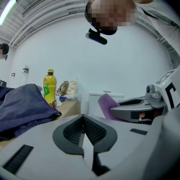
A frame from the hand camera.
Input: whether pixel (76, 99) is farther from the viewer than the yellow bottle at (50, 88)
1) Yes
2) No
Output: 1
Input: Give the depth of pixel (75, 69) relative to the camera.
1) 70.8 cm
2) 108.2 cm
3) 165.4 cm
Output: 1
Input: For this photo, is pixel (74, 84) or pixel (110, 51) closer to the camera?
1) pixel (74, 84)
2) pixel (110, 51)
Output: 1
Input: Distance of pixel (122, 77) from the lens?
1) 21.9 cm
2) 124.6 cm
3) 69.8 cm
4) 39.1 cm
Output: 3
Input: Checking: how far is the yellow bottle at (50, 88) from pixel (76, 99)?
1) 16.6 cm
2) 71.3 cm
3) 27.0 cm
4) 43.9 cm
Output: 3
